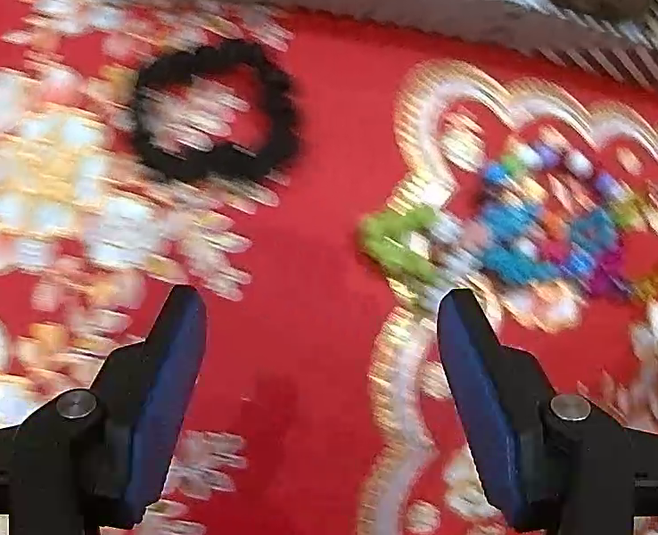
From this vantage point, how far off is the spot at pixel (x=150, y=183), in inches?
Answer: Around 7.6 in
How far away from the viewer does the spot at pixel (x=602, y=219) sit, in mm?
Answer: Around 216 mm
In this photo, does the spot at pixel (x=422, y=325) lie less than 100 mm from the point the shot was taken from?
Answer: Nope
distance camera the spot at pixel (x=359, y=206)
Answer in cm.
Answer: Around 20.7 cm
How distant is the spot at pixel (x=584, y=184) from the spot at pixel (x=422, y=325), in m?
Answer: Around 0.102 m
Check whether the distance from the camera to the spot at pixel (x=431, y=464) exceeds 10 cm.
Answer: Yep
